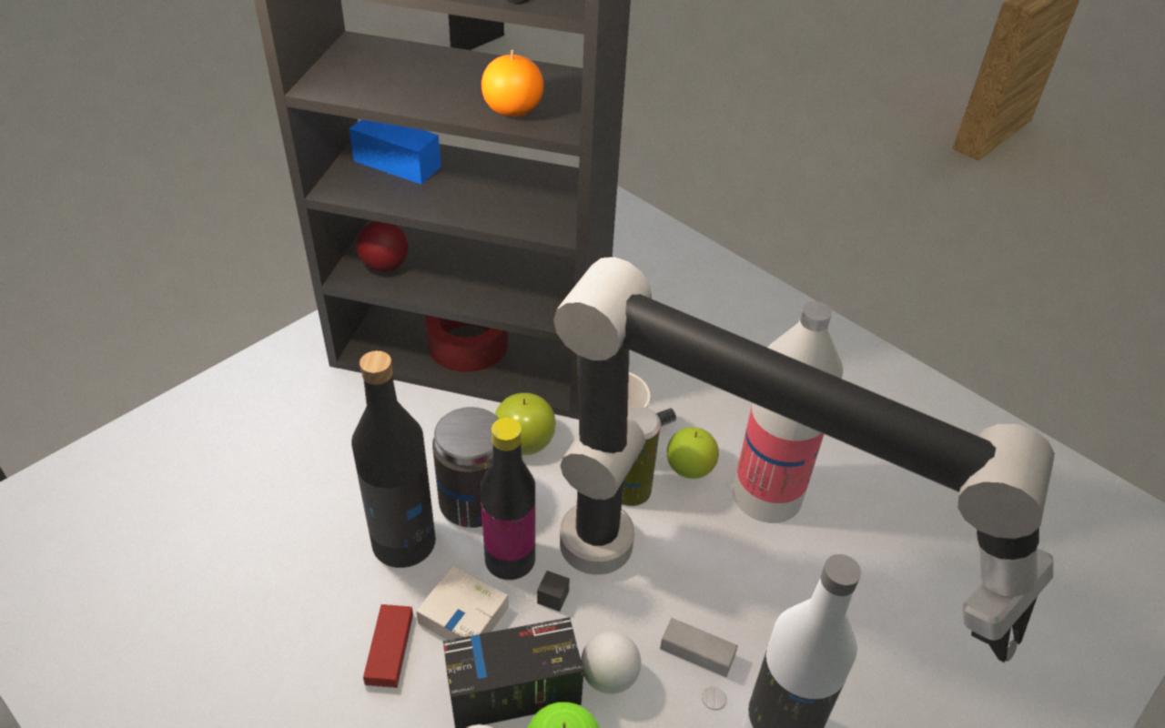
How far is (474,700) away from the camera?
0.98m

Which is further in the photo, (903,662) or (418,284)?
(418,284)

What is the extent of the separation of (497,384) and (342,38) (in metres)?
0.48

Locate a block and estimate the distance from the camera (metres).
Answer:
(552, 591), 1.106 metres

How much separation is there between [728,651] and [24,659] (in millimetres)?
754

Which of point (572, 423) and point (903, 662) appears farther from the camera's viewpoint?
point (572, 423)

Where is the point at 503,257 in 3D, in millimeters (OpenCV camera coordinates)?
(-106, -143, 1330)

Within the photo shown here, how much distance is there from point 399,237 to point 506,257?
14.9 cm

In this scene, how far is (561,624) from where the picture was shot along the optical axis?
1.03m

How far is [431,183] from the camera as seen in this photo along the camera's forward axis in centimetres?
121.1

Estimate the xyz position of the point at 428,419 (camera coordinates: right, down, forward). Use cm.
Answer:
(-20.6, 7.5, 131.8)

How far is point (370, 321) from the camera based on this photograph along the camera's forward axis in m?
1.43

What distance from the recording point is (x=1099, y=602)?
1.15 metres

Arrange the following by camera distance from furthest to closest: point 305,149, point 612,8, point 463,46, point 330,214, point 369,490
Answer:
point 463,46
point 330,214
point 305,149
point 369,490
point 612,8

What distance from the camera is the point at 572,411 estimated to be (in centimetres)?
131.9

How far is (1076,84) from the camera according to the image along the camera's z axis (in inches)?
149.85

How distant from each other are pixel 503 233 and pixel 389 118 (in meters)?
0.18

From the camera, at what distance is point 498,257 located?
1331 millimetres
